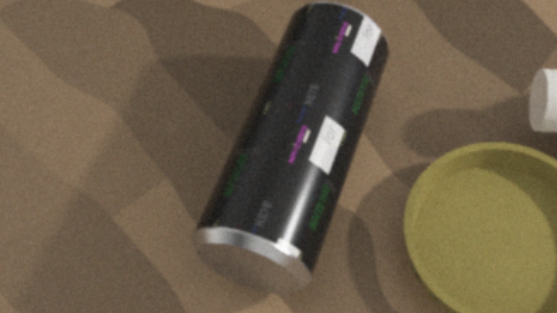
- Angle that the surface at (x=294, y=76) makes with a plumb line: 74 deg
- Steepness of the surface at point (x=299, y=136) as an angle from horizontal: 11 deg
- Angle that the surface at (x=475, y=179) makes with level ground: 0 deg
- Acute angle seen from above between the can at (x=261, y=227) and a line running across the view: 70 deg
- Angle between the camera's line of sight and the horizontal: 59 deg
